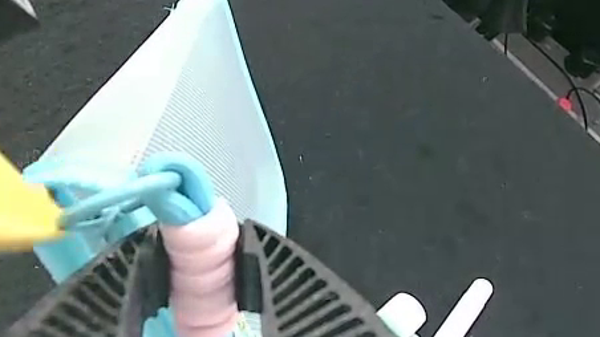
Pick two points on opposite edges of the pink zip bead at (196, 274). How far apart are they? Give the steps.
True span ~ 1.4 cm
Edges: (171, 278), (234, 270)
Span in pixels = sqrt((234 - 171)**2 + (278 - 270)**2) = 64 px
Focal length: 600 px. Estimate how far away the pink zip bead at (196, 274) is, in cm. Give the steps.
Distance from the camera = focal length * true span / span in pixels = 600 * 1.4 / 64 = 13.1 cm
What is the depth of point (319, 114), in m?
0.38
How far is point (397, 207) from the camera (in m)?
0.36
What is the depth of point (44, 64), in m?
0.34
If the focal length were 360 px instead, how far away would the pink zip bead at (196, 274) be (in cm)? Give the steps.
Distance from the camera = focal length * true span / span in pixels = 360 * 1.4 / 64 = 7.9 cm
